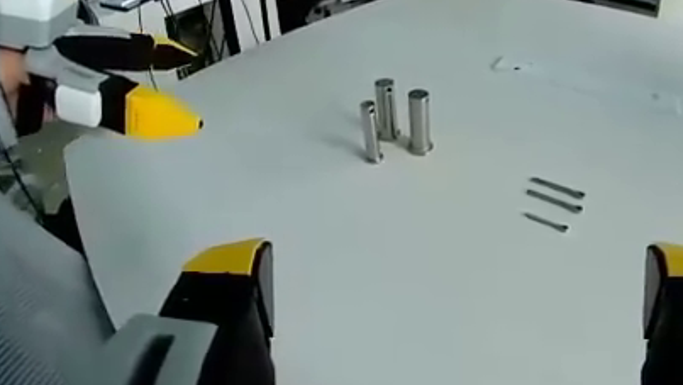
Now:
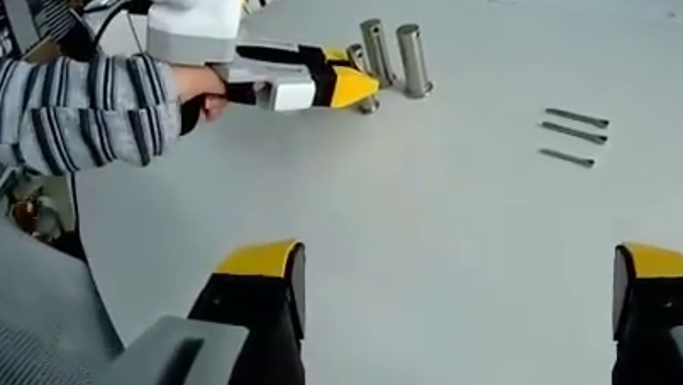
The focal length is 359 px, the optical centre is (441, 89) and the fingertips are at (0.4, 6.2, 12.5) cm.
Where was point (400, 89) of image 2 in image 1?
[404, 144]
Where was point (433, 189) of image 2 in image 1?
[427, 236]
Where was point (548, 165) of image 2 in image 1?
[528, 228]
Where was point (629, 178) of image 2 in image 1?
[600, 244]
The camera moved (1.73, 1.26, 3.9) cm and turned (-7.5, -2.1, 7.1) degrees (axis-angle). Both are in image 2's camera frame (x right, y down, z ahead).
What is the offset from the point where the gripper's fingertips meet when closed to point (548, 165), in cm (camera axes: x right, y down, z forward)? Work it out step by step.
Same point in image 1: (528, 228)
Lens distortion: small
With the camera's turn undone = (528, 228) rotated by (7.5, 2.1, -7.1) degrees = (552, 165)
Disparity in x = 552 - 548 = 4 px, too small to triangulate
Depth by eye ≈ 23.7 cm
Right of the camera ≈ 7.4 cm
Down from the camera ≈ 5.3 cm
From the fingertips = (right, down, depth) - fingertips = (7.4, 5.3, 23.7) - (0.4, 6.2, 12.5) = (7.0, -0.9, 11.2) cm
Between the fingers? no
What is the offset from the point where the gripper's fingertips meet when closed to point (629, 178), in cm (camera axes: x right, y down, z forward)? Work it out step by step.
Same point in image 1: (600, 244)
Lens distortion: too large to triangulate
Depth by eye ≈ 21.5 cm
Right of the camera ≈ 12.8 cm
Down from the camera ≈ 6.1 cm
From the fingertips = (right, down, depth) - fingertips = (12.8, 6.1, 21.5) - (0.4, 6.2, 12.5) = (12.4, -0.1, 9.0) cm
Between the fingers? no
